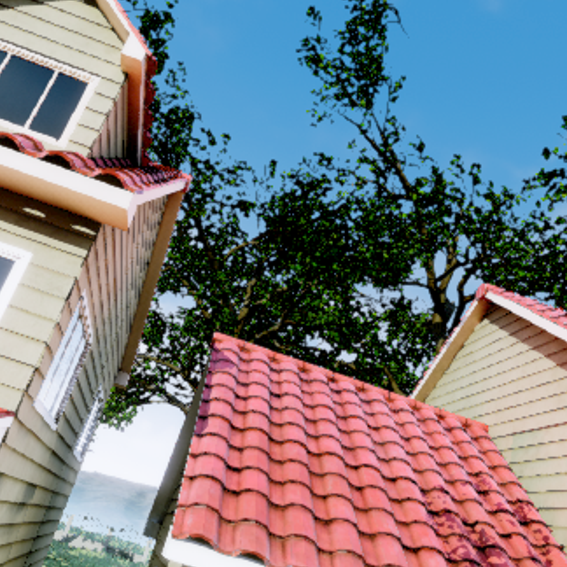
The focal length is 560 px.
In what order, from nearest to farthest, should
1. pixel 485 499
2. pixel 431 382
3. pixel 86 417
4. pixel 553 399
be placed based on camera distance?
pixel 485 499, pixel 553 399, pixel 86 417, pixel 431 382

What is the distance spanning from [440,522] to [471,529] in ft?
1.61

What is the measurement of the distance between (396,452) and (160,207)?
601 cm

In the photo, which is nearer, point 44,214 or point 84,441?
point 44,214

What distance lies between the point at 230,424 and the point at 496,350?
614 centimetres

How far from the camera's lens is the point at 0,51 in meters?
6.56

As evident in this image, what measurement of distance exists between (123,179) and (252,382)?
416cm

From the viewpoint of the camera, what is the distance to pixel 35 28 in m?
6.74

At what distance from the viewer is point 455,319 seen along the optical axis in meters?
24.5

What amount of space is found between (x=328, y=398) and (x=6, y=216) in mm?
5632

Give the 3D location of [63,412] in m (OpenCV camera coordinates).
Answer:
(-3.10, 1.82, 7.59)

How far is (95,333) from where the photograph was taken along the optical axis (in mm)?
8056

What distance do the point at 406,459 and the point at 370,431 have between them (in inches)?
29.8

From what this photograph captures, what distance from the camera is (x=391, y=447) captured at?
8482 millimetres

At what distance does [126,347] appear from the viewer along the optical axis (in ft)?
42.6

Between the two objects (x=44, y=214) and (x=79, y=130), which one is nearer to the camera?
(x=44, y=214)

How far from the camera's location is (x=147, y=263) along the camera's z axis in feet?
38.1

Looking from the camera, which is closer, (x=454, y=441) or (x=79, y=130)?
(x=79, y=130)

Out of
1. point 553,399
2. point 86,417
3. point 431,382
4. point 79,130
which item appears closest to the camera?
point 79,130

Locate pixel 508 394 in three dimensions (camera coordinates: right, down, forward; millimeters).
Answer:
(3987, 2016, 10311)

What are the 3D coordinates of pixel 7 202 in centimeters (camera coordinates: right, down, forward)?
(-297, -86, 582)

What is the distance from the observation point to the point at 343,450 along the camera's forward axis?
8.03 m

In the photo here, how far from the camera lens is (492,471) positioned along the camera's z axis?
361 inches
